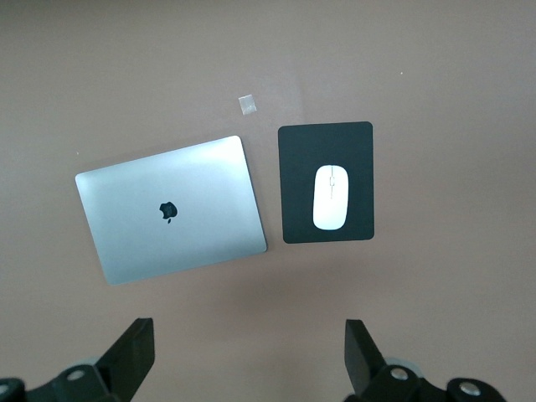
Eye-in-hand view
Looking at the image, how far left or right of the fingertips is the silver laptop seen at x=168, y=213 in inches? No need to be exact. 7 in to the left
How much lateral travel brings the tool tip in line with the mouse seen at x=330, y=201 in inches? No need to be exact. 4 in to the right
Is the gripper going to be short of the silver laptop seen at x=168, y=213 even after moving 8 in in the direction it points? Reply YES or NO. YES
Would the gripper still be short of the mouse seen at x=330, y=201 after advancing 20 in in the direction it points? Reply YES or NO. NO
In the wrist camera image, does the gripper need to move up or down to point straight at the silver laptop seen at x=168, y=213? up
